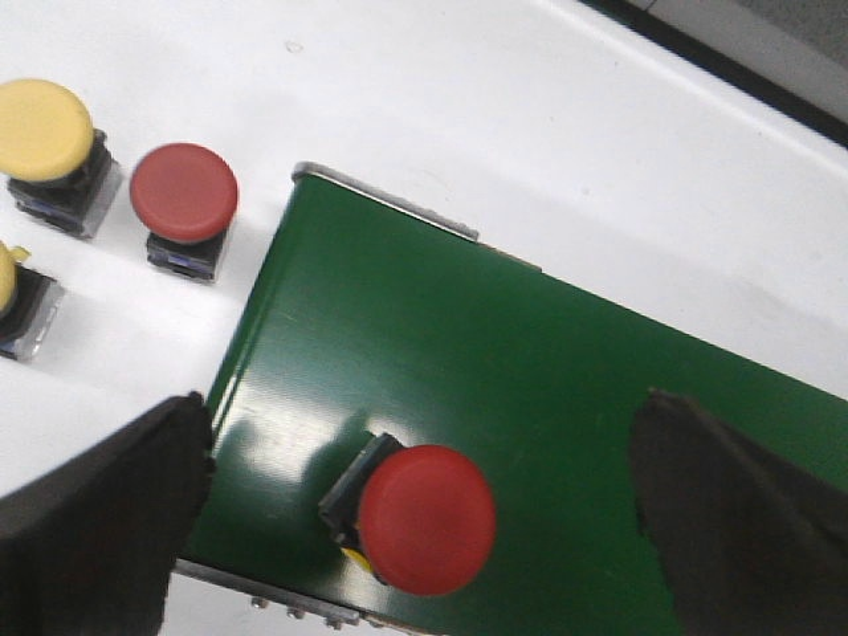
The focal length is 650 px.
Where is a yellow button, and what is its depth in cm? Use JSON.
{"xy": [45, 122], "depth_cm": 23.6}
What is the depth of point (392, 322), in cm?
26.2
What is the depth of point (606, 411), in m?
0.280
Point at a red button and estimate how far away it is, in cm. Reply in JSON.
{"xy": [428, 504], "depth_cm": 17.1}
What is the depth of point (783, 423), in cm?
30.3
